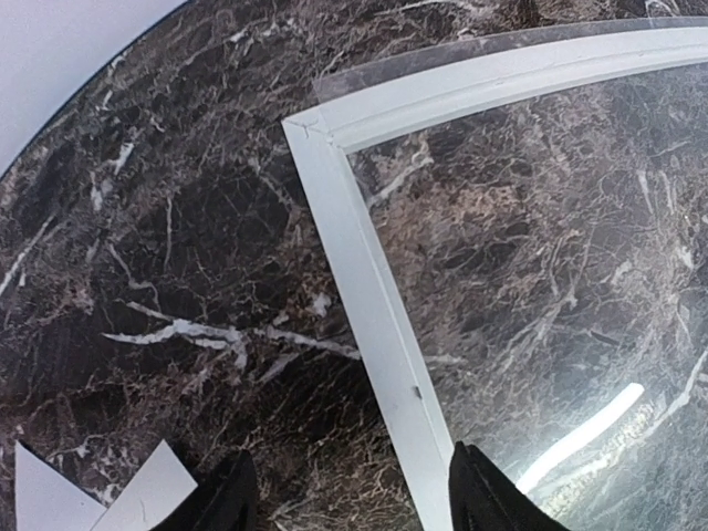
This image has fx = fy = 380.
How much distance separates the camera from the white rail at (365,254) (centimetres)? Roughly 15.6 cm from the viewpoint.
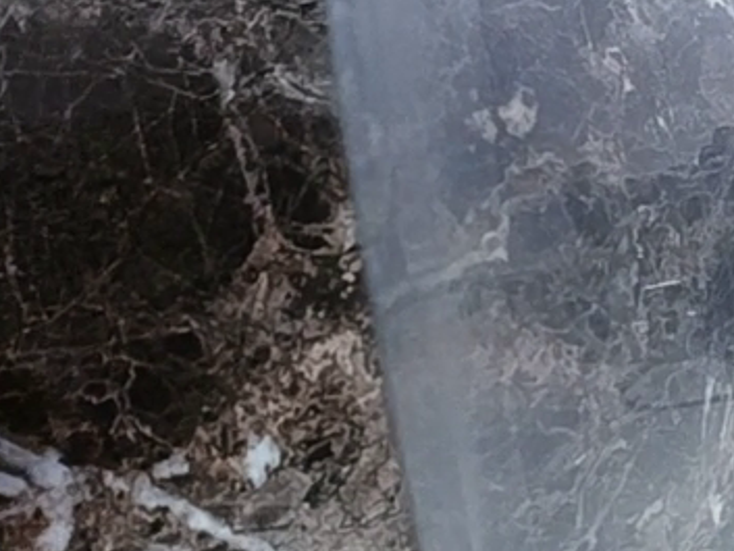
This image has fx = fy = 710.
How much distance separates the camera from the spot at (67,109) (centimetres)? Roughly 11.6 cm from the viewpoint.
